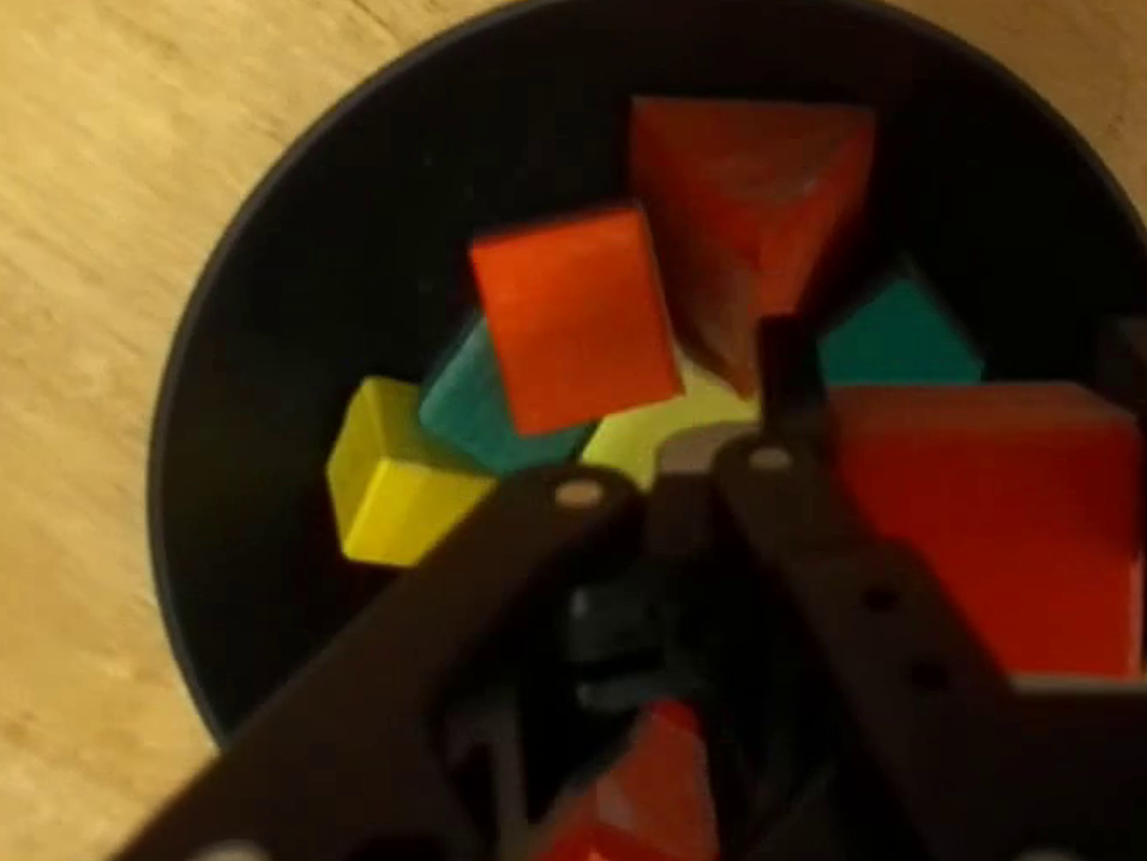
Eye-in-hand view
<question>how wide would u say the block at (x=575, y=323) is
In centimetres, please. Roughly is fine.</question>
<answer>3 centimetres.</answer>
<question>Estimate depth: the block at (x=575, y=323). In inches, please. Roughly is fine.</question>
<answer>8 inches.</answer>
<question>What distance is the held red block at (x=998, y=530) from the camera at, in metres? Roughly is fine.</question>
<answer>0.15 metres.</answer>
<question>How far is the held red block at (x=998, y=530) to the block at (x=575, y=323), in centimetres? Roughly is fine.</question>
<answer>8 centimetres.</answer>
